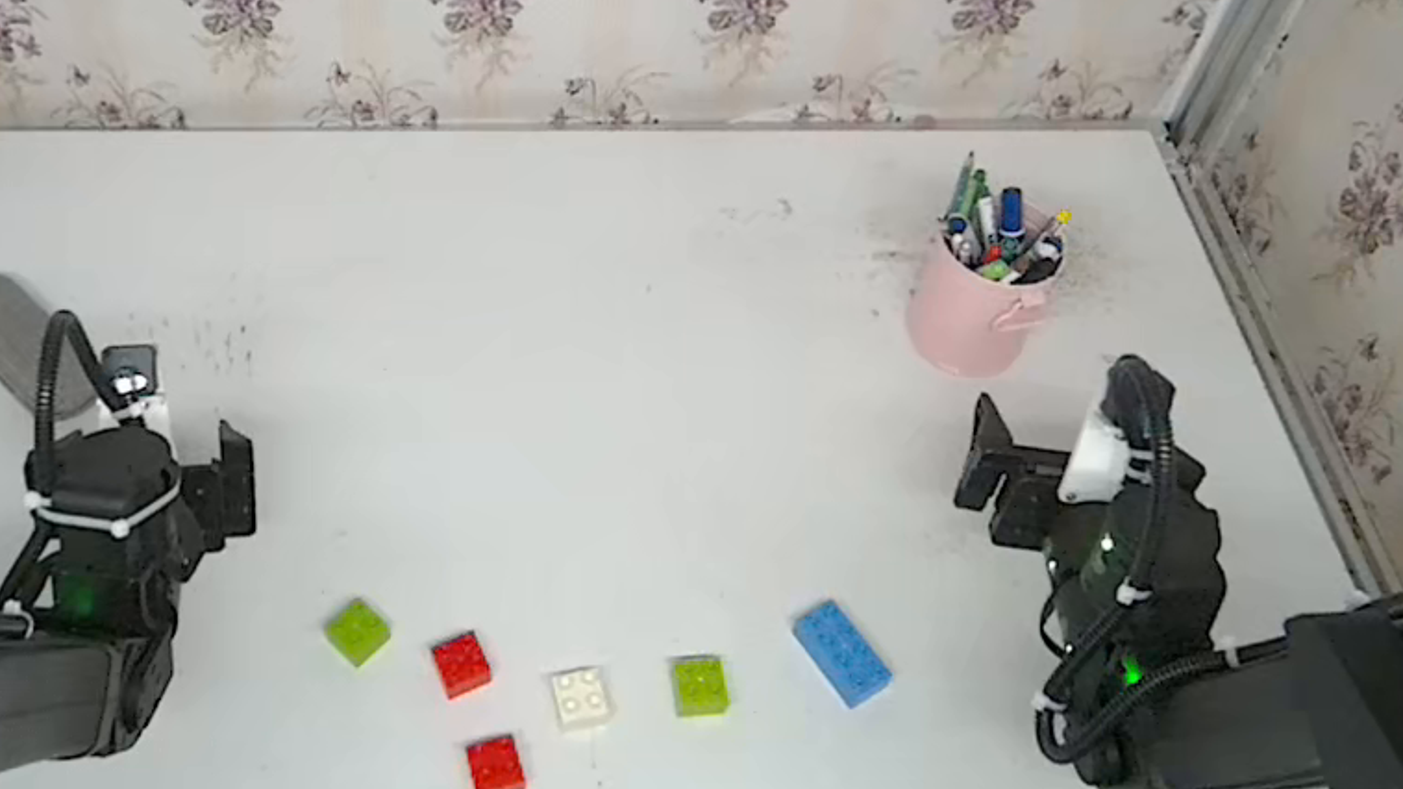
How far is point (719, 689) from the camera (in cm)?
87.9
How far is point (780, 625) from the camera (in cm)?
92.5
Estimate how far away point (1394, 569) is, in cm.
100.4
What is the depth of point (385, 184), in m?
1.22
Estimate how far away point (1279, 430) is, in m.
1.03
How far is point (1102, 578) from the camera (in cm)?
72.5
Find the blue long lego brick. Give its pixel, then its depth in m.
(854, 667), 0.895 m
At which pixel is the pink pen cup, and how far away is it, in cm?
(963, 319), 99.1 cm
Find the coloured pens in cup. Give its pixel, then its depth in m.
(987, 228), 1.027 m
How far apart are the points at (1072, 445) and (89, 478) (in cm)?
56.6
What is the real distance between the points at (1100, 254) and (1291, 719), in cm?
62.8
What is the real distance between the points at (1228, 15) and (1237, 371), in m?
0.32
